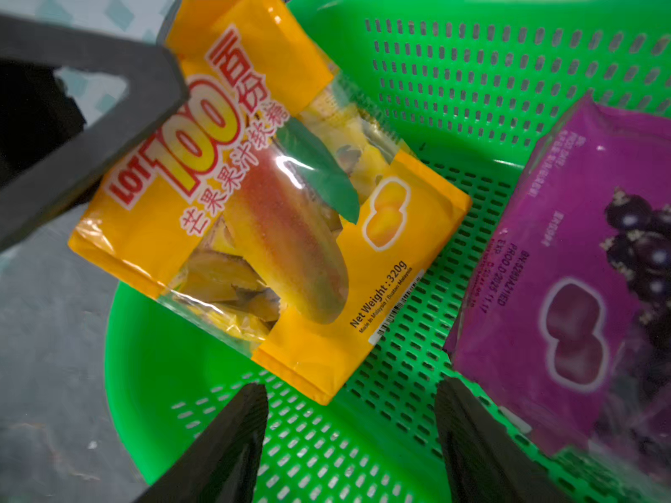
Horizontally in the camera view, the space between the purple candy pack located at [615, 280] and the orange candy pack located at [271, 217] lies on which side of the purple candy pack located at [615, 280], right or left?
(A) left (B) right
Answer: A
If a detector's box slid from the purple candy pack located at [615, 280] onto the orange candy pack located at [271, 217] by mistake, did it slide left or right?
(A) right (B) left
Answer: B
